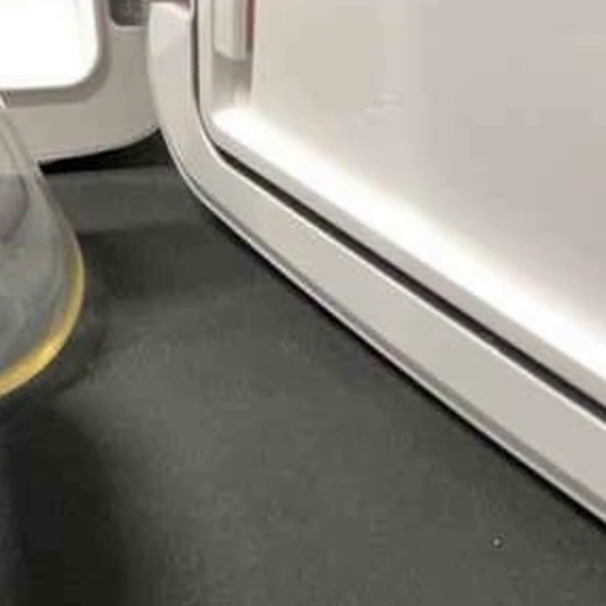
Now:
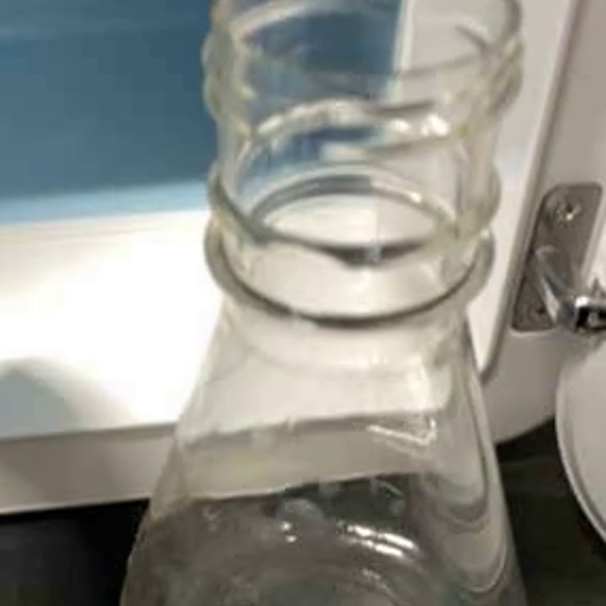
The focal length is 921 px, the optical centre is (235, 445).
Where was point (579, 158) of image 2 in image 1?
out of view
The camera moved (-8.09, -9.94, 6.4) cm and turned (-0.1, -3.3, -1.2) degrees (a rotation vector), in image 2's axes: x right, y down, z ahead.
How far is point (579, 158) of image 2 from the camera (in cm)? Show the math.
Match in image 1: out of view, so can't triangulate
Estimated depth ≈ 17.7 cm
